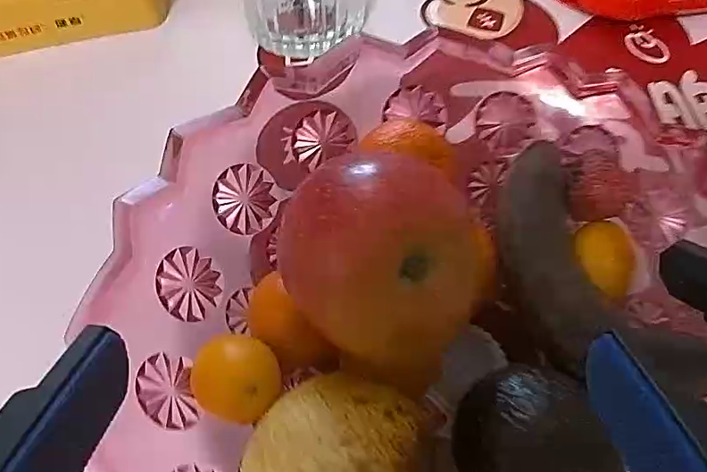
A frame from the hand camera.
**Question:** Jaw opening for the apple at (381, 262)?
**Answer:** Probably around 7.0 centimetres.

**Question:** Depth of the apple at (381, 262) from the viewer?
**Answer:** The depth is 16.0 centimetres.

